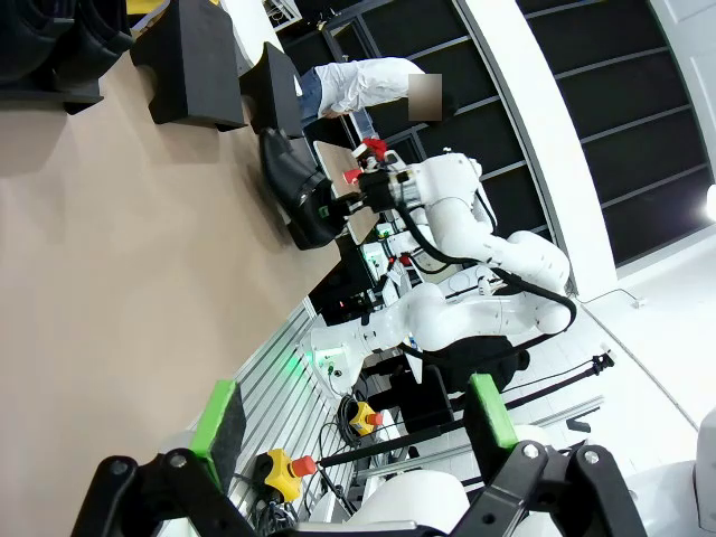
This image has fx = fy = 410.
### How far would I have to move to get from the surface at column 265, row 22 to the surface at column 196, row 135 in a straight line?
a. 1.2 m
b. 0.6 m
c. 0.3 m
d. 2.2 m
a. 1.2 m

### Now determine: the surface at column 666, row 344 or the surface at column 405, row 56, which is farther from the camera?
a. the surface at column 666, row 344
b. the surface at column 405, row 56
b. the surface at column 405, row 56

### From where this photo was taken, how far away is the surface at column 196, row 135?
a. 0.7 m
b. 0.3 m
c. 0.4 m
a. 0.7 m

### Order the surface at column 681, row 345 and the surface at column 265, row 22 by distance to the camera: which is closest?
a. the surface at column 681, row 345
b. the surface at column 265, row 22
b. the surface at column 265, row 22

